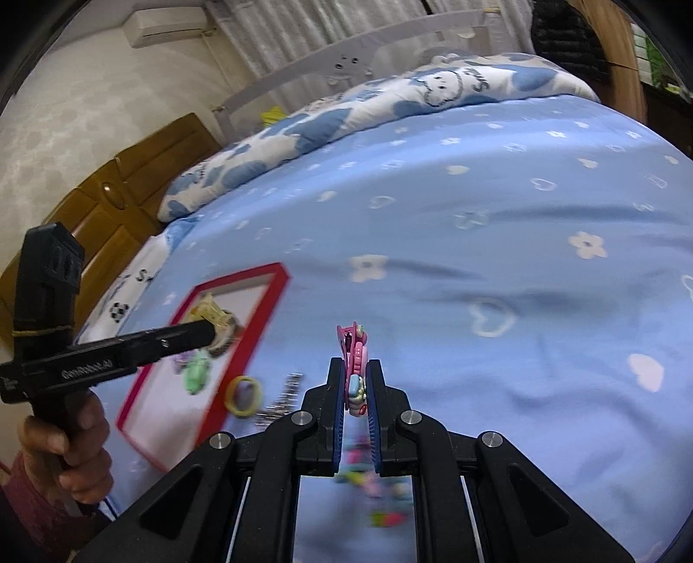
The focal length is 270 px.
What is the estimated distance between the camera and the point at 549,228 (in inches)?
8.53

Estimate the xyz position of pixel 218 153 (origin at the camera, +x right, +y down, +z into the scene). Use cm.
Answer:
(-70.9, -77.0, 114.7)

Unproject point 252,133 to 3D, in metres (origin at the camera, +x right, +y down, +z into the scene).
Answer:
(-0.658, -1.095, 1.450)

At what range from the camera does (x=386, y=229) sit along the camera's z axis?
0.33m

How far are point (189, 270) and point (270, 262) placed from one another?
0.32m

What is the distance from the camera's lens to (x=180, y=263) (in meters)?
0.64

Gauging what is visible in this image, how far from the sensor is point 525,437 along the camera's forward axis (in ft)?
0.38

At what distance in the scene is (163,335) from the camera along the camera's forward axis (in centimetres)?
13.6

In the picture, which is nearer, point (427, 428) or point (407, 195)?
point (427, 428)

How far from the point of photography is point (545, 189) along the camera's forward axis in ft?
0.85

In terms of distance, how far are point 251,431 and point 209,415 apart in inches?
1.65

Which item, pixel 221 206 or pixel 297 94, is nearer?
pixel 221 206

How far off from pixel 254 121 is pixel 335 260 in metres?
1.63

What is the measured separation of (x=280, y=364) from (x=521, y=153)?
0.48 meters

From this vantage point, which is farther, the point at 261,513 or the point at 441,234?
the point at 441,234

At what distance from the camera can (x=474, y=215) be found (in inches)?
10.97

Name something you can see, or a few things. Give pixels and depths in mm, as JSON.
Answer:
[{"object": "pink hair clip", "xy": [354, 359], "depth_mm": 121}, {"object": "tray", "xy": [256, 328], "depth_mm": 277}]

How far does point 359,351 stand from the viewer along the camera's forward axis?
0.409 feet
